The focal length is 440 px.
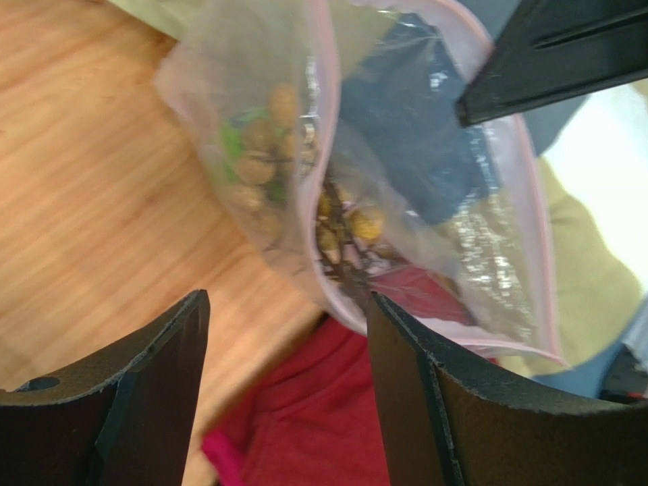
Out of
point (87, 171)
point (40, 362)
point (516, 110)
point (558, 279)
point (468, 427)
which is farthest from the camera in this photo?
point (558, 279)

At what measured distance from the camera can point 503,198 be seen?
0.655 feet

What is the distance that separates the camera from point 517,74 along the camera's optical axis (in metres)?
0.182

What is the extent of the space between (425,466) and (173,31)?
1.174ft

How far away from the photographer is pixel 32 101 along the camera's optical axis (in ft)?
1.117

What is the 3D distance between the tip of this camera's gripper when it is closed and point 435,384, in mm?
74

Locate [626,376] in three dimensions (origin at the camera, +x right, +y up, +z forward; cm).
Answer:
(37.6, -16.7, 57.0)

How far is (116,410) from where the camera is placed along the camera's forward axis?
0.067m

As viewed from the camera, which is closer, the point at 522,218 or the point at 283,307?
the point at 522,218

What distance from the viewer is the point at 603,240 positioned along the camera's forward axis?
410 mm

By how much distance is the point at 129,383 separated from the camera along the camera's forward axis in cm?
7.3

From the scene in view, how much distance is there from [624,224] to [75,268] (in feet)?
1.572

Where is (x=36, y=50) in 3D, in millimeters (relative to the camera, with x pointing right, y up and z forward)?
(-241, 162, 348)

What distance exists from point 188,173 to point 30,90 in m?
0.142

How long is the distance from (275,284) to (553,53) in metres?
0.285

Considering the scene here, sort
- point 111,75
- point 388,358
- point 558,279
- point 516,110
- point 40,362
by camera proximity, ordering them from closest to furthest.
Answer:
1. point 388,358
2. point 516,110
3. point 40,362
4. point 111,75
5. point 558,279

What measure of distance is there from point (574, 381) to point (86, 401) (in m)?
0.488

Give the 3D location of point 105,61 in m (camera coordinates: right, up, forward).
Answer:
(-0.193, 0.160, 0.373)

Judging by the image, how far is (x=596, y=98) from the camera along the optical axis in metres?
0.393

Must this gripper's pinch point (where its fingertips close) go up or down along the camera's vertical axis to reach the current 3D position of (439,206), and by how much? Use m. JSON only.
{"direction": "up", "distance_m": 0.037}

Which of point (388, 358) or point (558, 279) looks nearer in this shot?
point (388, 358)

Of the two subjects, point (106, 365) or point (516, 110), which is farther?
point (516, 110)

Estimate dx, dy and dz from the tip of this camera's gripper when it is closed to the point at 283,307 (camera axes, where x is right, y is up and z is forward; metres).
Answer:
(-0.025, -0.039, 0.255)

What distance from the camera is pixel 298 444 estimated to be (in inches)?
13.35

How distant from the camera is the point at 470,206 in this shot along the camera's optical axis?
203 mm

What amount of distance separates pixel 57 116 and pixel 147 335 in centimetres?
33.1

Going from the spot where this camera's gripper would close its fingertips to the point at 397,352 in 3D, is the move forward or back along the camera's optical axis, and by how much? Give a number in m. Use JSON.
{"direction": "back", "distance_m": 0.042}
